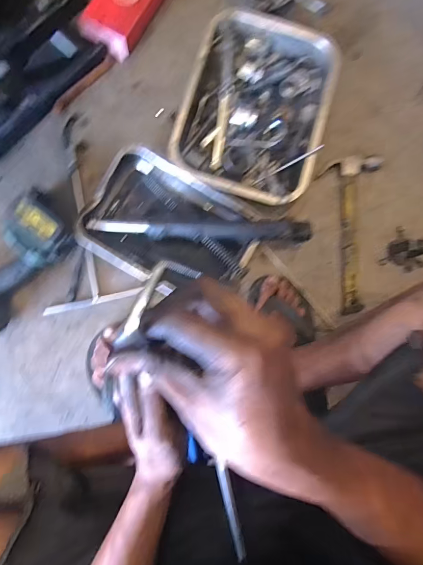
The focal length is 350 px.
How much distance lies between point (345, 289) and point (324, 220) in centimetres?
14.9

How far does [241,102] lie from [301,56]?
151mm

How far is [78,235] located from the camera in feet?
2.112

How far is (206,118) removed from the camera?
2.298 feet

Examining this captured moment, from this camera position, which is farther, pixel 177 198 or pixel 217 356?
pixel 177 198

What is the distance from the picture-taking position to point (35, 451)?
1.249 ft

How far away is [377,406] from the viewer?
346 millimetres

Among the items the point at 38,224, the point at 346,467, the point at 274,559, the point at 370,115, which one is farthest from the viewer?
the point at 370,115

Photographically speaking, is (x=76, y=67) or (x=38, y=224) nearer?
(x=38, y=224)

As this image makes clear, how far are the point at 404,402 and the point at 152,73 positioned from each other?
0.744 metres

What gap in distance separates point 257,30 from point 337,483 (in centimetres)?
79.6

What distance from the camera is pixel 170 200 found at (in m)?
0.697

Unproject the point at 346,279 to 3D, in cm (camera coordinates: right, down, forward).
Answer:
(26.9, -0.6, 70.2)

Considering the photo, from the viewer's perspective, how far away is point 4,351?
673mm

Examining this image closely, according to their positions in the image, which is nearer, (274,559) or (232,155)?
(274,559)

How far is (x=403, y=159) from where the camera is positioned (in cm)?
77.9

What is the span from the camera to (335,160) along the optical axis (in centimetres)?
70.5

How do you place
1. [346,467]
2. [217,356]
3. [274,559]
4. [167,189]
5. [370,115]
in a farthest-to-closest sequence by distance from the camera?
1. [370,115]
2. [167,189]
3. [274,559]
4. [346,467]
5. [217,356]

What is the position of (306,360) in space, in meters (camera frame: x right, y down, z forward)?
(0.137, 0.112, 0.507)

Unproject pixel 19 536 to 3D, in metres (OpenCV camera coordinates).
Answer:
(-0.187, 0.246, 0.343)

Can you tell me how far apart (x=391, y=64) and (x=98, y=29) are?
2.050 feet

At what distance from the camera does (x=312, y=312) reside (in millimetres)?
683

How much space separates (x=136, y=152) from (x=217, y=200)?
17.6 cm
